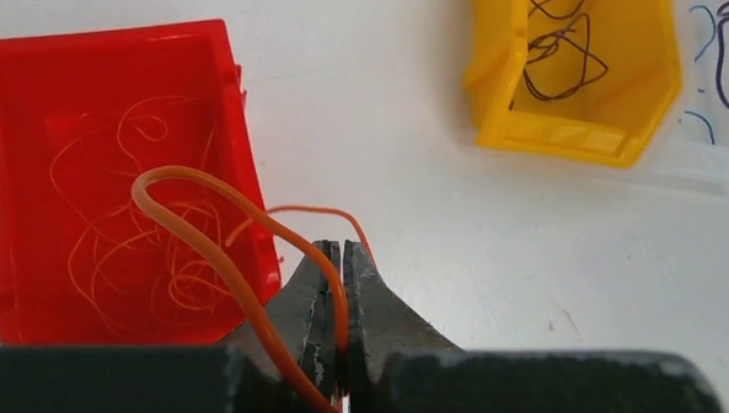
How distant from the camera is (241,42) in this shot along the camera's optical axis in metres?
0.364

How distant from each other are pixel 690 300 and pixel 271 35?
369mm

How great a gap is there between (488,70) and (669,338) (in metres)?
0.238

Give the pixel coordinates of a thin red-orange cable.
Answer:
[165,215]

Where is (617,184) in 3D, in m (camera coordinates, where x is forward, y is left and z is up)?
(0.414, -0.195, 0.017)

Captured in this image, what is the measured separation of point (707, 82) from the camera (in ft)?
1.479

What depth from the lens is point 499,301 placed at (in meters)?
0.369

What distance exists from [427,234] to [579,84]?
17.7 cm

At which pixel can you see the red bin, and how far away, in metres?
(17, 133), 0.253 metres

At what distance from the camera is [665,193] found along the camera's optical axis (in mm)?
423

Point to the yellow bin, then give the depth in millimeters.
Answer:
(509, 73), 328 millimeters

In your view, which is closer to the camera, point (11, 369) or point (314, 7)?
point (11, 369)

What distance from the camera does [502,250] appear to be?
377 millimetres

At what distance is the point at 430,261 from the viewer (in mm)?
362

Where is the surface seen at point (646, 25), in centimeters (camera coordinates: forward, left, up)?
(36.8, -19.5, 12.6)

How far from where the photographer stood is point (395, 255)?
357 mm

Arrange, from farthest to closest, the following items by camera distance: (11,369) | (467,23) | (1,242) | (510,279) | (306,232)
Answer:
(467,23) → (510,279) → (306,232) → (1,242) → (11,369)

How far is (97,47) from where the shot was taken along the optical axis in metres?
0.256

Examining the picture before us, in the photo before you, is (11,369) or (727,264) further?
(727,264)

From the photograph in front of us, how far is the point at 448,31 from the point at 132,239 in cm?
27.3
